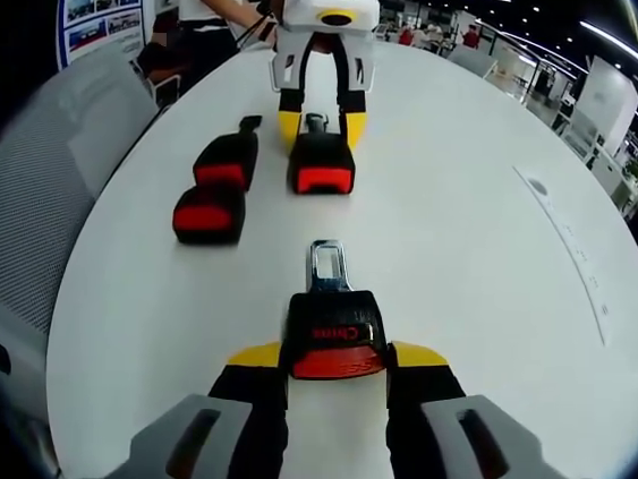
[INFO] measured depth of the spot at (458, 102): 41.6 cm
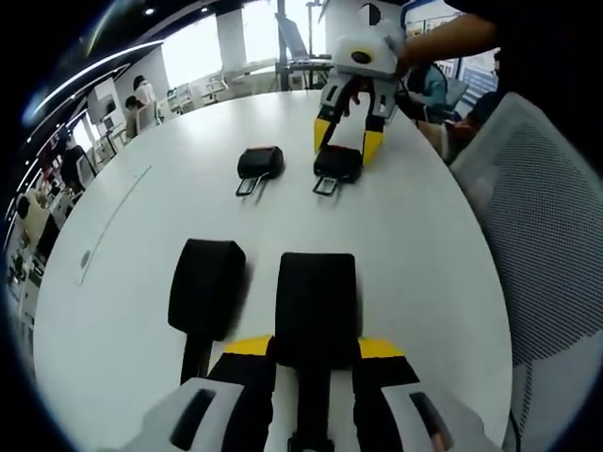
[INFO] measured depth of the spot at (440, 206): 19.5 cm
